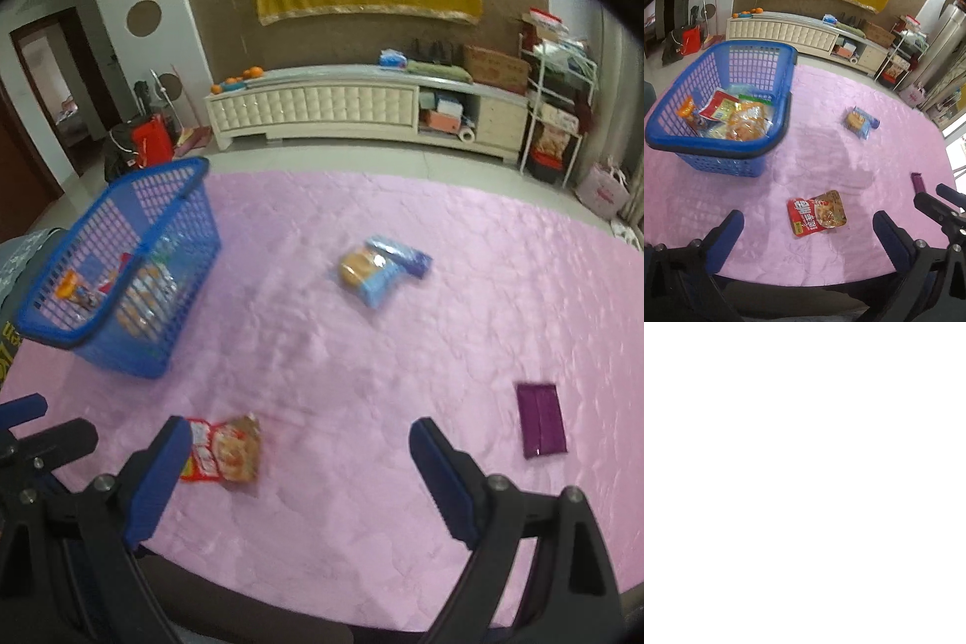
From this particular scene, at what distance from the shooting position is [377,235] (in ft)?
1.256

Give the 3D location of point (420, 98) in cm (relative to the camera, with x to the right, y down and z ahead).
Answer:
(50.1, -110.3, 112.7)

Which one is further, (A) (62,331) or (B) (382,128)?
(B) (382,128)

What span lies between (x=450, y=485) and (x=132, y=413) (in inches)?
12.37

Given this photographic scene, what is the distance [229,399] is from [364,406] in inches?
5.09

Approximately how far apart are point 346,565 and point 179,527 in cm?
15.3

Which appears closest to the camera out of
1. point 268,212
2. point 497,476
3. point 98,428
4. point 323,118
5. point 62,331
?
point 497,476

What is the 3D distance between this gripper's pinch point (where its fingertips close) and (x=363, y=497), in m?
0.143

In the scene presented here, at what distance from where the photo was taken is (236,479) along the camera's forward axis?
22.3 centimetres

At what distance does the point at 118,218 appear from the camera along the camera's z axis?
0.335 m

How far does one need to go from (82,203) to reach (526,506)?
2.469m

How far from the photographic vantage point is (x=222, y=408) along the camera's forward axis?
0.270m

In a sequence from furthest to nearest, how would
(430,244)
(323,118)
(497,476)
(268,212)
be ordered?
(323,118)
(268,212)
(430,244)
(497,476)

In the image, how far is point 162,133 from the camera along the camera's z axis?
144.6 cm

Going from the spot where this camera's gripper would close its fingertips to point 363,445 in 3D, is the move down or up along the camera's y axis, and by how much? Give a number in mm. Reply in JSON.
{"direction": "down", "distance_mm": 63}

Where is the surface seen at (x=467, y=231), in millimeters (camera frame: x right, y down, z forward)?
(209, -130, 380)

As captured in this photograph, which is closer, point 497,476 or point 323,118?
point 497,476

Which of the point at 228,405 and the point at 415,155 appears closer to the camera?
the point at 228,405

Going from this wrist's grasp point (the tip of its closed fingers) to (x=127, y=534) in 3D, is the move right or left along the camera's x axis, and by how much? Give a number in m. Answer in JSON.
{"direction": "left", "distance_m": 0.037}

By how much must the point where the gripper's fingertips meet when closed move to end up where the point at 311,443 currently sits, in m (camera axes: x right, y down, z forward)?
(-0.001, 0.062, 0.121)

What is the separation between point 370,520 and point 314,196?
1.412 feet

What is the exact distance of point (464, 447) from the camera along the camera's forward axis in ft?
0.762

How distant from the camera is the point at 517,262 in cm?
34.3

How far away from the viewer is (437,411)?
253 millimetres

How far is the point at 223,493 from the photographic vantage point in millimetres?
225

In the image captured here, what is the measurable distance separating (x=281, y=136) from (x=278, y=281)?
145.2 centimetres

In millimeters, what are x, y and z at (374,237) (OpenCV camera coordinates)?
(64, -104, 355)
